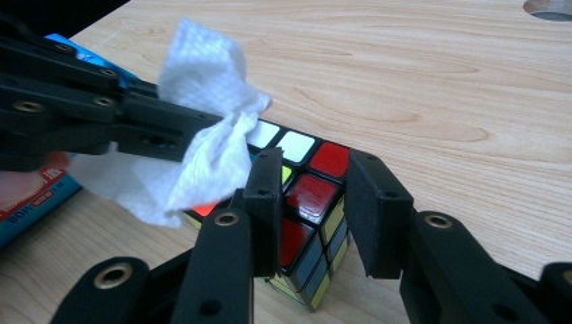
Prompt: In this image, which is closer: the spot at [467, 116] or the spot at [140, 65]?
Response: spot at [467, 116]

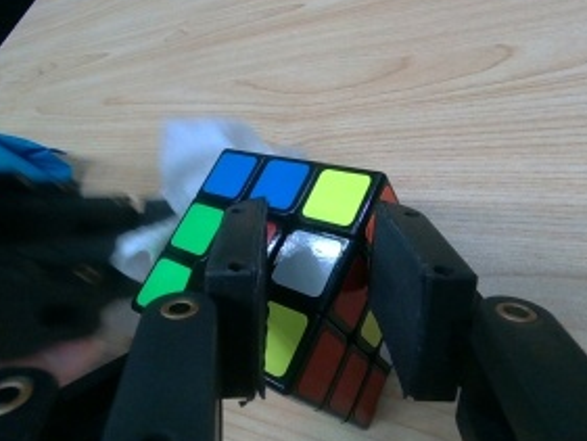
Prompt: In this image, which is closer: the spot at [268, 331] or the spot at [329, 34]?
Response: spot at [268, 331]

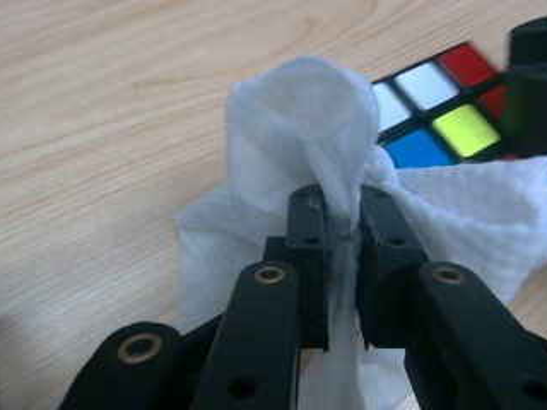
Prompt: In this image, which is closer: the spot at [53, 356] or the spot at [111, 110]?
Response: spot at [53, 356]

